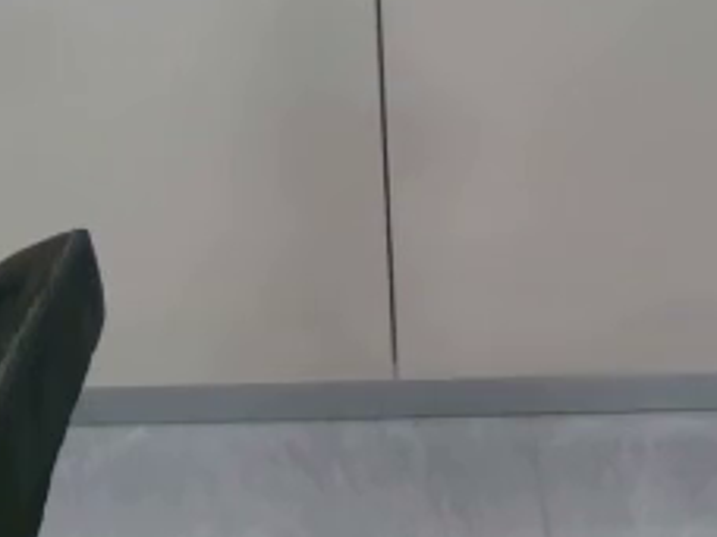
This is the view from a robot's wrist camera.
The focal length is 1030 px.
Please tell me the depth of the cabinet doors at x=382, y=14 as seen from the camera. [cm] Format: JSON
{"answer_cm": 64.5}
If I'm looking through this camera, how far away is the point at x=705, y=519, in cm? Format: JSON
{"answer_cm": 89.8}
Distance of the point at x=202, y=350 from the lens, in cm? Format: JSON
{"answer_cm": 86.1}
quick q: the point at x=259, y=120 farther from cam than the point at x=438, y=321? Format: JSON
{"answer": false}
Would you say the point at x=385, y=299 sits under 200 centimetres away from the camera? Format: JSON
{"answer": true}
200 centimetres: is the point at x=661, y=290 farther than that from the camera? Format: JSON
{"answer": false}
How far off is the point at x=36, y=171 from whoever took this picture, in cm? Format: JSON
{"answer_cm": 73.2}
